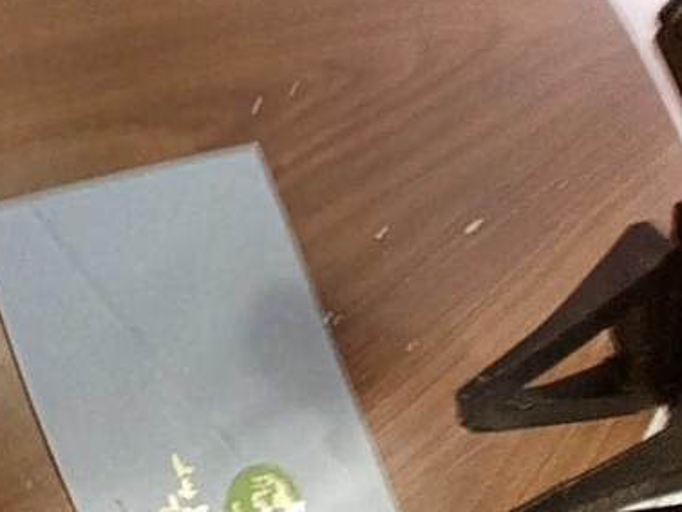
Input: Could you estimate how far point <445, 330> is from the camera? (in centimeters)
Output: approximately 26.6 cm
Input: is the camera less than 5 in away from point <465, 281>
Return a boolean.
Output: false
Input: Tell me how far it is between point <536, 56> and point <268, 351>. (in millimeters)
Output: approximately 283 mm
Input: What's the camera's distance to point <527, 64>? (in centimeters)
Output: approximately 36.9 cm
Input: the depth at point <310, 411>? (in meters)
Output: approximately 0.213 m
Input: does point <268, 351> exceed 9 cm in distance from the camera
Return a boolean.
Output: true
